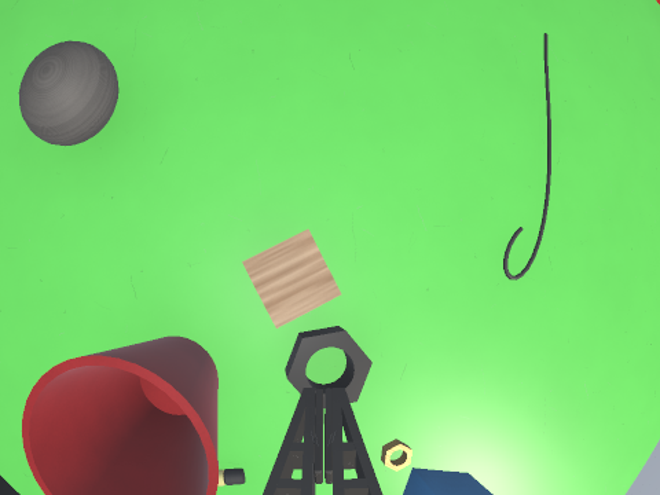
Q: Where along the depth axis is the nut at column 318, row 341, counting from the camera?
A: about 20.2 cm
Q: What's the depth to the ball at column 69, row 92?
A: about 15.8 cm
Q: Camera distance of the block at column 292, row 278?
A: about 18.8 cm
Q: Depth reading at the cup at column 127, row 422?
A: about 16.8 cm
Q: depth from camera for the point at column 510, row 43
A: about 25.7 cm
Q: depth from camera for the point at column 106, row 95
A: about 17.6 cm
